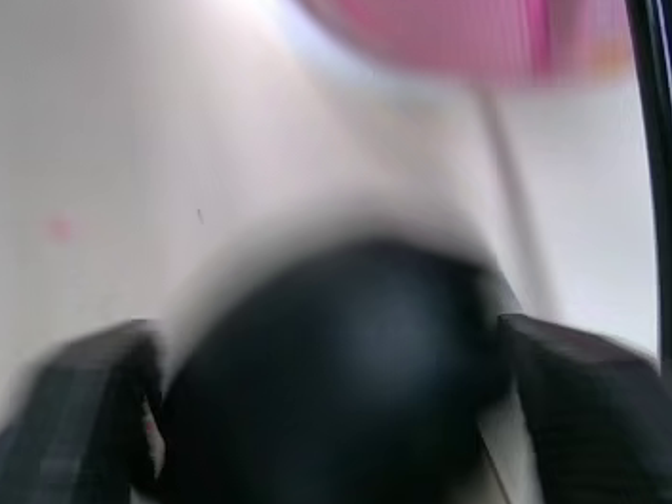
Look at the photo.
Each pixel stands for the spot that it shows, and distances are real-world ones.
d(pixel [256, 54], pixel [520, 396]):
18 cm
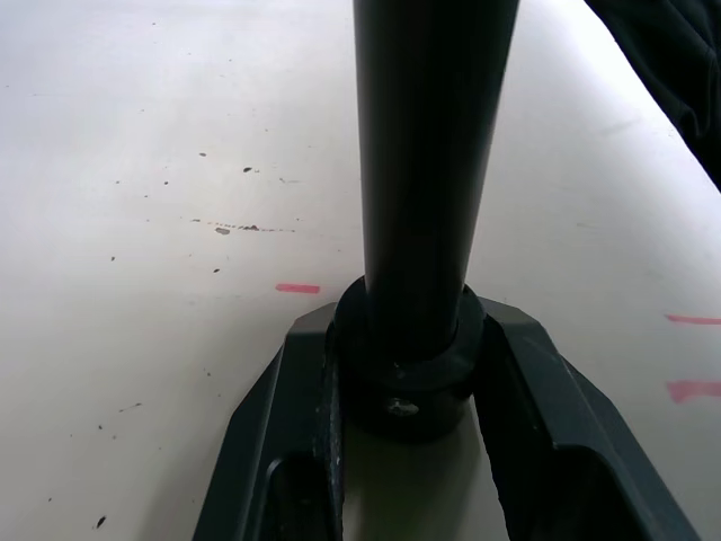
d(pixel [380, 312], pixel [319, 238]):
6 cm
